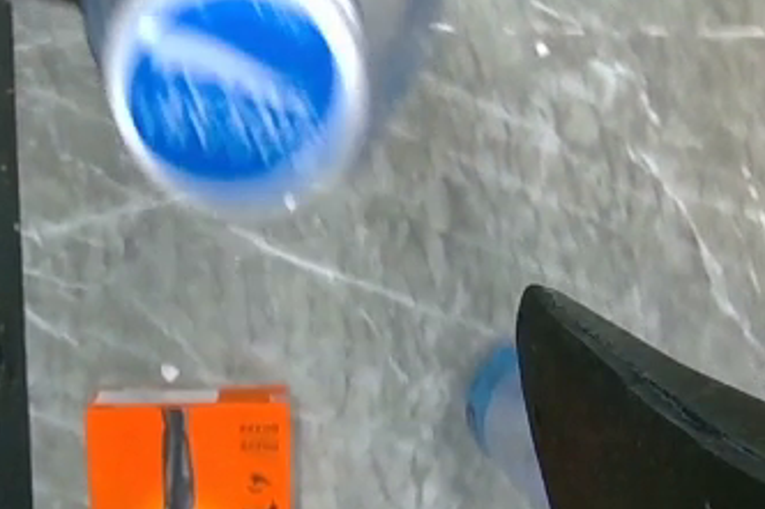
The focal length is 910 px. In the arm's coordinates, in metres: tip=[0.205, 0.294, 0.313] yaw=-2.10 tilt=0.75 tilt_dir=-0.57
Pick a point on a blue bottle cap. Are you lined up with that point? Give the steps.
Blue bottle cap: pixel (233, 51)
Spot straight below the gripper: (266, 155)
Error right in the picture ~ -0.002 m
Error up in the picture ~ 0.041 m
Picture right, in the arm's axes = (cos(yaw), sin(yaw)) = (cos(-2.10), sin(-2.10)) = (-0.505, -0.863)
Picture up, in the arm's axes = (-sin(yaw), cos(yaw)) = (0.863, -0.505)
Move = error right * picture right + error up * picture up = -0.002 * (-0.505, -0.863) + 0.041 * (0.863, -0.505) = (0.036, -0.019) m
Target = tip + move = (0.205, 0.294) + (0.036, -0.019) = (0.241, 0.275) m
Distance to move = sqrt(0.036**2 + (-0.019)**2) = 0.041 m
Lined up (within 0.02 m)? 0.041 >= 0.02, so no
